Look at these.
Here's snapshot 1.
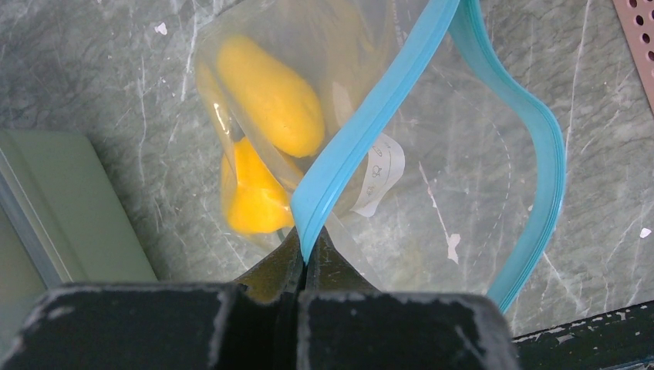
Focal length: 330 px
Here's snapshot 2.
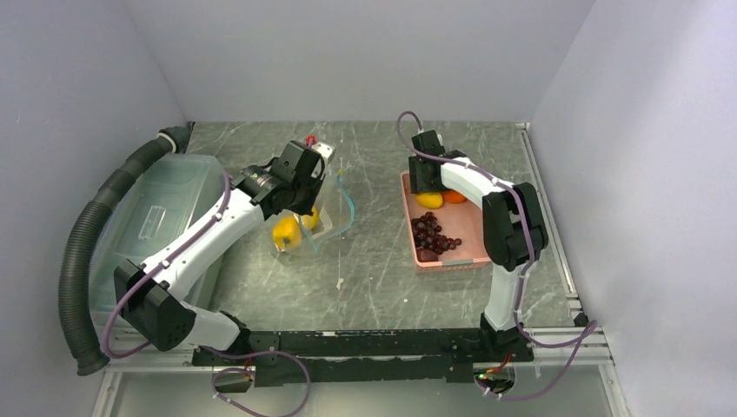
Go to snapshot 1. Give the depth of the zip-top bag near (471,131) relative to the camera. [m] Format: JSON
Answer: {"result_m": 0.310}
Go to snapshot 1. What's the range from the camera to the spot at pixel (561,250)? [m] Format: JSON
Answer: {"result_m": 0.326}
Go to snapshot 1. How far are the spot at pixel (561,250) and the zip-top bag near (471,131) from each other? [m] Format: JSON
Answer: {"result_m": 0.151}
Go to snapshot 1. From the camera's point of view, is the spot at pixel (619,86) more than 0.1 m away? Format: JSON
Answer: {"result": true}
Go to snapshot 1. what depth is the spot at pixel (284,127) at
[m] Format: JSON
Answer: {"result_m": 0.277}
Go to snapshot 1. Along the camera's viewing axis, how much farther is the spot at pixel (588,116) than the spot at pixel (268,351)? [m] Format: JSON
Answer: {"result_m": 0.240}
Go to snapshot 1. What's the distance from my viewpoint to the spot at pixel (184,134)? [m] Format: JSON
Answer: {"result_m": 0.341}
